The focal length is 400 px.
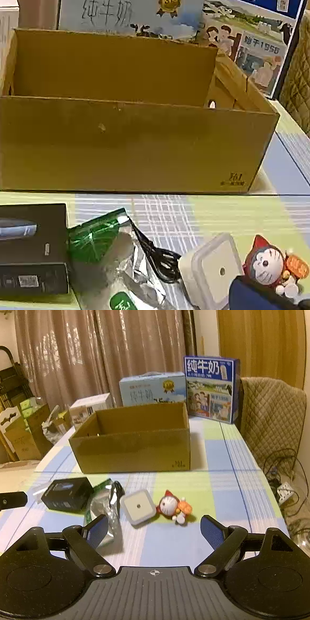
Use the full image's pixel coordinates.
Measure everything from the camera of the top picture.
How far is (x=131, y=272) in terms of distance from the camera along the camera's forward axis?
14.04 inches

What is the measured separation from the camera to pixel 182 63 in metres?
0.644

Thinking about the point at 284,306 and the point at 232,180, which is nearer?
the point at 284,306

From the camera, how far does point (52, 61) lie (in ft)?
1.933

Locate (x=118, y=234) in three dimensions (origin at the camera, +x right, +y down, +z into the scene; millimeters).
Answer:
(-36, 78, 389)

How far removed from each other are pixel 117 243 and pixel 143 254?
40mm

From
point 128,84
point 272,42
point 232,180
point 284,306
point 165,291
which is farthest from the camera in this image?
point 272,42

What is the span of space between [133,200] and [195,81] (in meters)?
0.267

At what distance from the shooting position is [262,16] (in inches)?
30.12

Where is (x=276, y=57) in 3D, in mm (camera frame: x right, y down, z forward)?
(258, -205, 796)

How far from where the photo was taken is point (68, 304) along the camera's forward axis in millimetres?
350

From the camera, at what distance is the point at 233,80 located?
592 millimetres

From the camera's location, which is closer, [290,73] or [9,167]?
[9,167]

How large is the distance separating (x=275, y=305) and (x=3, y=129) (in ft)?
1.210

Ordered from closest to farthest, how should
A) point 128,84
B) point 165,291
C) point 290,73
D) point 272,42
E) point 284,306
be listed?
point 284,306 < point 165,291 < point 128,84 < point 272,42 < point 290,73

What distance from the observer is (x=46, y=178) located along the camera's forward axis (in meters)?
0.458

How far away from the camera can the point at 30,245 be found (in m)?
0.327

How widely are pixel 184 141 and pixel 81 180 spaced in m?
0.131

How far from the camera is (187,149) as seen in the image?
0.480 meters

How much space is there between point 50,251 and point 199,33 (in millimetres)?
634

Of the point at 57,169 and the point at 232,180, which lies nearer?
the point at 57,169

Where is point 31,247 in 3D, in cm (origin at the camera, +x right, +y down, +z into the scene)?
(-10.5, 7.9, 32.7)

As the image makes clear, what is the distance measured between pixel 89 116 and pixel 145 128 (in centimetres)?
6.6
